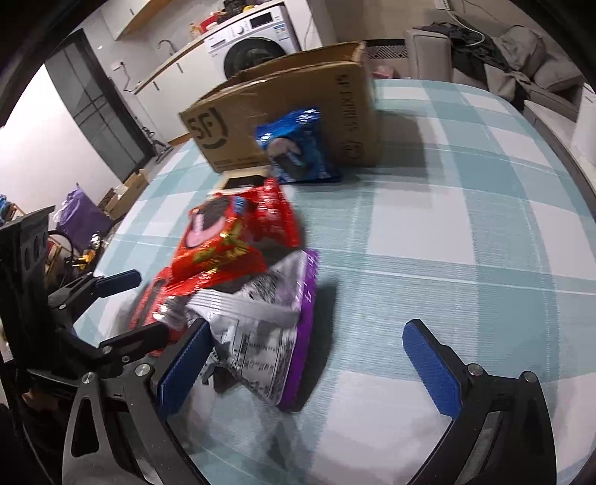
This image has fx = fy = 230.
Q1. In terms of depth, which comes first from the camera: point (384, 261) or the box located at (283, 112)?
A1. Point (384, 261)

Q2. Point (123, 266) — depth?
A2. 25.3 centimeters

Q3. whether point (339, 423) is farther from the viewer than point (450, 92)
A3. No

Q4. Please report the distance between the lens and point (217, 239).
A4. 12.0 centimeters

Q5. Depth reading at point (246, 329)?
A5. 10.5 centimeters

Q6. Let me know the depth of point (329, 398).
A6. 11.7 centimeters

